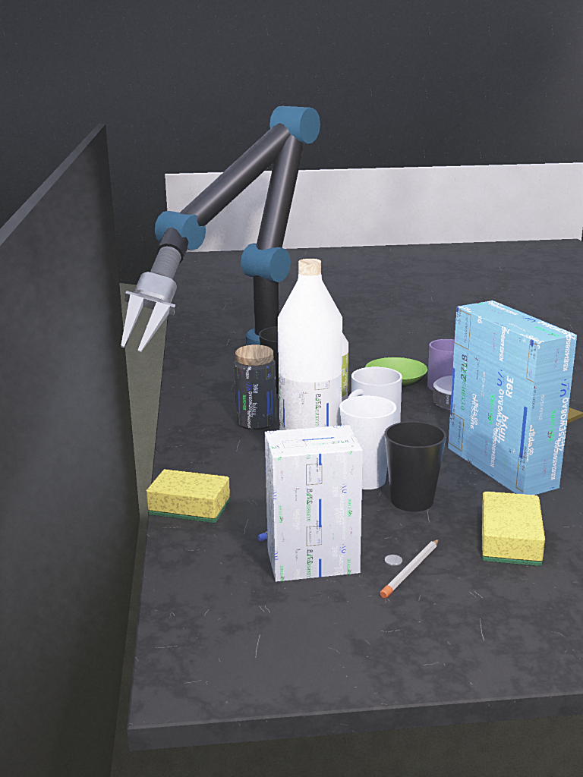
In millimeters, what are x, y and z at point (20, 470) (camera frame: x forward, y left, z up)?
(1176, 354, -108)

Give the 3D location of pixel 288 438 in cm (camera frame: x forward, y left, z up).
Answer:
(103.4, 0.3, -5.7)

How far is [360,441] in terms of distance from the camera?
4.010 ft

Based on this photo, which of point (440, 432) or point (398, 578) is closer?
point (398, 578)

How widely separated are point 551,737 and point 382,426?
3.752 ft

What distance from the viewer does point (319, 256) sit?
2.48 m

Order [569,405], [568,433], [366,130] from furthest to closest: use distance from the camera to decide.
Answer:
[366,130] > [569,405] > [568,433]

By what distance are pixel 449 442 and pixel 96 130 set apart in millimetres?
1374

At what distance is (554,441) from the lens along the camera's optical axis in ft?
3.99

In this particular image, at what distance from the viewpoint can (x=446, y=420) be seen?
4.812ft

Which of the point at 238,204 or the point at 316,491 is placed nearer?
the point at 316,491

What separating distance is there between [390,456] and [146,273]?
62.9cm

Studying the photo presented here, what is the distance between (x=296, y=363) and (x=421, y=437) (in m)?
0.20

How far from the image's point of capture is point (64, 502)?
149.8cm

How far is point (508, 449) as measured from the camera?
123.7 centimetres

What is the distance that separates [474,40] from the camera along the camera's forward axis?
4.12 m

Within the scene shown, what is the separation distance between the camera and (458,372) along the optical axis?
1.31 metres
